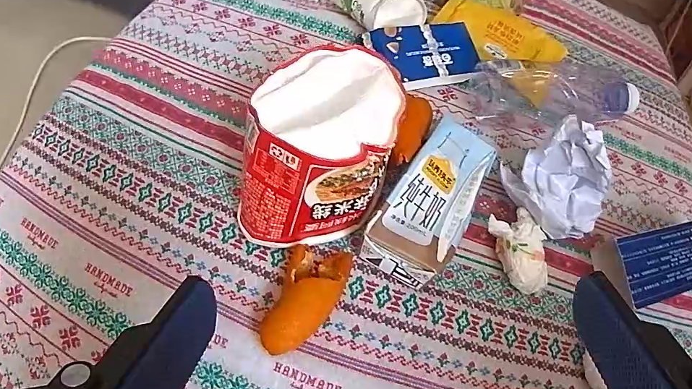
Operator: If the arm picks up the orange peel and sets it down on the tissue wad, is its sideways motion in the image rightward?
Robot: yes
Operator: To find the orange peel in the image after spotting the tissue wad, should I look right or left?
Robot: left
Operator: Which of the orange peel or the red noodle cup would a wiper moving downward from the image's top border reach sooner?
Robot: the red noodle cup
